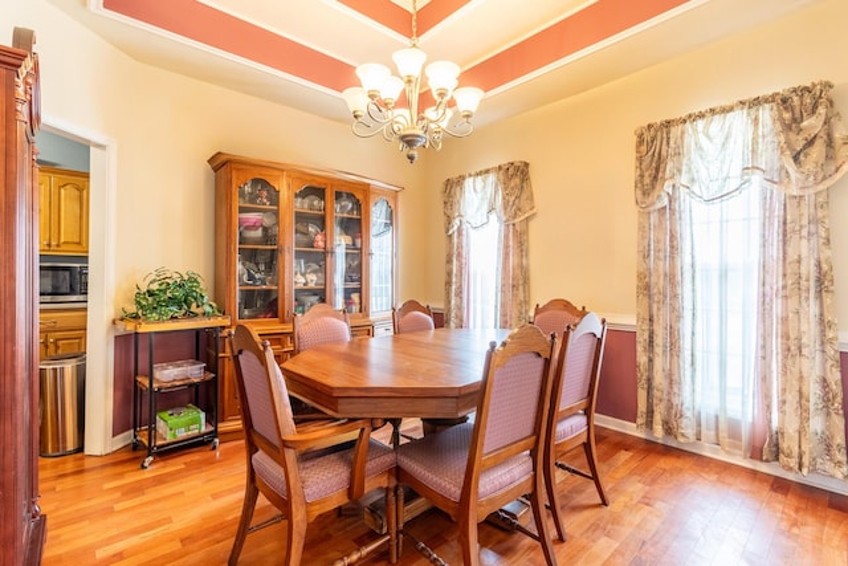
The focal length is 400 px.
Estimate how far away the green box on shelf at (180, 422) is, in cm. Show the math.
Opposite edges: (156, 427), (205, 416)
Physical size: about 34.2 cm
Apparent size = sqrt((205 - 156)^2 + (427 - 416)^2) = 50 px
Distance from the camera = focal length * physical size / apparent size = 400 * 34.2 / 50 = 273.6 cm
